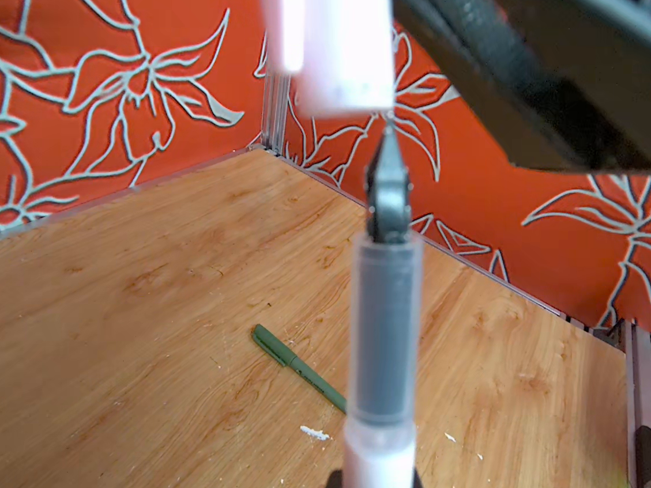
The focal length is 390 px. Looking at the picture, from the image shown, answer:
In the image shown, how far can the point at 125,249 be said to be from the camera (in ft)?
1.663

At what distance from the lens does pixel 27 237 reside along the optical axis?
0.494 metres

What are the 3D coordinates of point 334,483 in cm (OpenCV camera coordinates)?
(0.2, 5.0, 8.4)

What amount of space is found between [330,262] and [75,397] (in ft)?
1.049

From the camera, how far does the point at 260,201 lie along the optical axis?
0.644 metres

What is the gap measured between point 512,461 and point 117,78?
64.2cm

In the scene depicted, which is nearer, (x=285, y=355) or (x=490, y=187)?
(x=285, y=355)

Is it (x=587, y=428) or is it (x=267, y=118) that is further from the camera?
(x=267, y=118)

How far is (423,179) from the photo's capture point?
698 millimetres

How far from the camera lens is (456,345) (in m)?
0.476

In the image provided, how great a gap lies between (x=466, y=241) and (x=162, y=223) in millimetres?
500

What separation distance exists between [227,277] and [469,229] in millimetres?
430

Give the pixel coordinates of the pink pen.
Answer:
(385, 342)

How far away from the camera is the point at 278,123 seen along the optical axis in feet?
2.733

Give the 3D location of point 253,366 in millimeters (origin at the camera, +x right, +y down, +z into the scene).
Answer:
(-72, 120, 407)

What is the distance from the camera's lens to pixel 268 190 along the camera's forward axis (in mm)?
673

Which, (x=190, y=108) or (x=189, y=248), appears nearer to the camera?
(x=189, y=248)

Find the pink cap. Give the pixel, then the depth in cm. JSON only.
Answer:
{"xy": [336, 37], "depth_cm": 4.7}

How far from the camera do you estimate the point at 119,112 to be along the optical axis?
576mm
